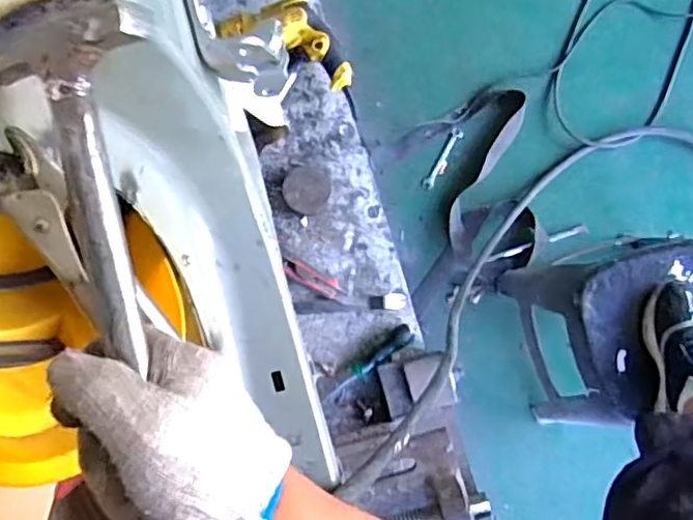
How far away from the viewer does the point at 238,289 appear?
0.636m

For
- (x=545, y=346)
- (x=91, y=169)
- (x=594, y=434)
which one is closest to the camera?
(x=91, y=169)

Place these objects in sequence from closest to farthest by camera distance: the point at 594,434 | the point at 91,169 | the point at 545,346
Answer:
1. the point at 91,169
2. the point at 545,346
3. the point at 594,434

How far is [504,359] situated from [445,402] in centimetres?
61.5

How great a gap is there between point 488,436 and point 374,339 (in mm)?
655

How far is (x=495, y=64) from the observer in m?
1.672

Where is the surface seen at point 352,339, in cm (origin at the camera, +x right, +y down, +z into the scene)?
(1.0, 13.2, 109.5)

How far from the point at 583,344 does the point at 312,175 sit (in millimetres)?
555

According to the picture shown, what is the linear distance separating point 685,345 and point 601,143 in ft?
2.359

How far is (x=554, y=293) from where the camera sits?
1.207 meters

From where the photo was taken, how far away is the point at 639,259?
1.150 m

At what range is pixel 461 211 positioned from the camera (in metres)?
1.622

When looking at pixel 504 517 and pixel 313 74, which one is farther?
pixel 504 517

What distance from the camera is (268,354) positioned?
0.643m

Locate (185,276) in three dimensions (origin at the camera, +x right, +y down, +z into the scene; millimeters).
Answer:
(-146, 15, 599)

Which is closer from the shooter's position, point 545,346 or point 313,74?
point 313,74

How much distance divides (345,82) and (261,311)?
0.566 m

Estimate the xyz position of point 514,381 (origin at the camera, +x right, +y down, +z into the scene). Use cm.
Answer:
(40.0, 29.0, 157.1)

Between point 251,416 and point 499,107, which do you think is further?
point 499,107

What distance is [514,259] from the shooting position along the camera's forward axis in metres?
1.592

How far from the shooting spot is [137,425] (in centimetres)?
29.8

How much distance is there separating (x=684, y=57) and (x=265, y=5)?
111.4 cm

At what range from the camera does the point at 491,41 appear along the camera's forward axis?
1681 millimetres
